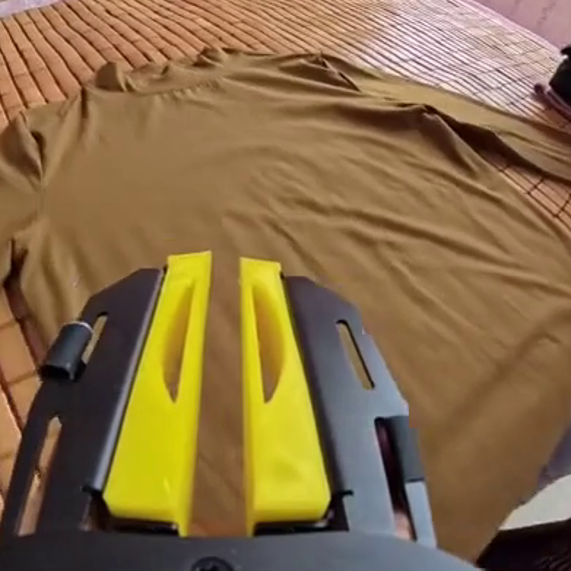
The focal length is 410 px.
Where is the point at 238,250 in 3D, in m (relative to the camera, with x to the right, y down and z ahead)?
(-0.035, -0.027, 0.310)

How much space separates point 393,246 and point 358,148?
5.20 inches

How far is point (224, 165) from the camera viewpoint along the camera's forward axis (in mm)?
365

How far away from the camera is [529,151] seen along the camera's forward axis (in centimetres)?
50.0

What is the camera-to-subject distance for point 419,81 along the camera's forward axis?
55.4 cm

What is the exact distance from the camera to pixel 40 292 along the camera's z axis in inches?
9.64

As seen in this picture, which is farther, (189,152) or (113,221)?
(189,152)

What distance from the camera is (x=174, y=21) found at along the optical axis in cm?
56.8

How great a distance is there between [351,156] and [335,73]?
0.551 ft

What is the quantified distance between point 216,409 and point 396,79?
0.52m

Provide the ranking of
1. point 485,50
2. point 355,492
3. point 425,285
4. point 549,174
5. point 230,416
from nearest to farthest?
1. point 355,492
2. point 230,416
3. point 425,285
4. point 549,174
5. point 485,50

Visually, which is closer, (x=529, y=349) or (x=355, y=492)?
(x=355, y=492)

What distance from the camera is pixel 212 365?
0.836ft

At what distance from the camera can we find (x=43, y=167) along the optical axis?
1.063ft

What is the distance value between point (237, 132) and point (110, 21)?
1.270ft

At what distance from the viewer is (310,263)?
31.6 cm

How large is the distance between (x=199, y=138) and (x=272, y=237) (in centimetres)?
14.5

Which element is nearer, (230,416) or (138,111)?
(230,416)

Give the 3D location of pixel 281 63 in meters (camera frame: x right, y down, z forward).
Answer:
(0.001, -0.298, 0.506)

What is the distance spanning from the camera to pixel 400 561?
0.05m

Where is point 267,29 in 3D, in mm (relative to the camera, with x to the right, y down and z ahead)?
(-18, -414, 590)

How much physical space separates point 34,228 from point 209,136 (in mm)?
195

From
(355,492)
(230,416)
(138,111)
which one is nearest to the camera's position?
(355,492)
